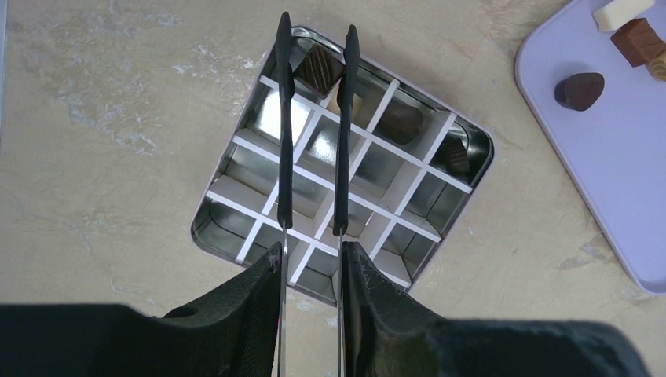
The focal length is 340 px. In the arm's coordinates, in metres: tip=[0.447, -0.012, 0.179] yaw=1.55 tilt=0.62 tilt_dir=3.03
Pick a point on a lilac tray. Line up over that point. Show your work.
Lilac tray: pixel (606, 139)
Going straight down, the gripper lands at: (316, 183)
Gap right in the picture: about 0.267 m
Gap up in the picture: about 0.040 m
Picture right, in the arm's axes = (cos(yaw), sin(yaw)) = (cos(1.55), sin(1.55)) = (0.021, 1.000)
Picture up, in the arm's axes = (-sin(yaw), cos(yaw)) = (-1.000, 0.021)
Move = gap right * picture right + gap up * picture up = 0.267 * (0.021, 1.000) + 0.040 * (-1.000, 0.021) = (-0.034, 0.268) m
New position = tip + move = (0.447, -0.012) + (-0.034, 0.268) = (0.413, 0.256) m
Length of the move = sqrt((-0.034)^2 + 0.268^2) = 0.270 m
Already lined up (within 0.02 m)? 0.270 >= 0.02, so no
